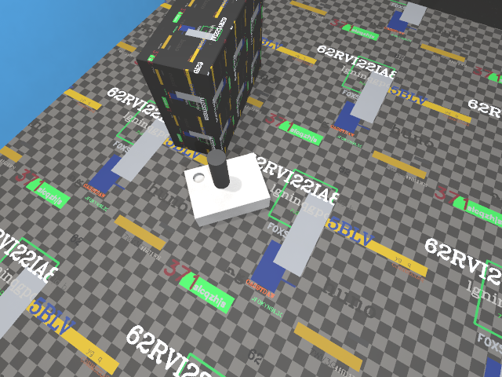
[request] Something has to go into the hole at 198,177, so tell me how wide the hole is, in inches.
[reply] 0.5
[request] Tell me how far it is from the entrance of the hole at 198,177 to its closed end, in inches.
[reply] 0.2
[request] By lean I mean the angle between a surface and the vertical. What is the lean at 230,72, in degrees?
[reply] 0
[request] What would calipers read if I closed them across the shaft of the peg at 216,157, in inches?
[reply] 0.7
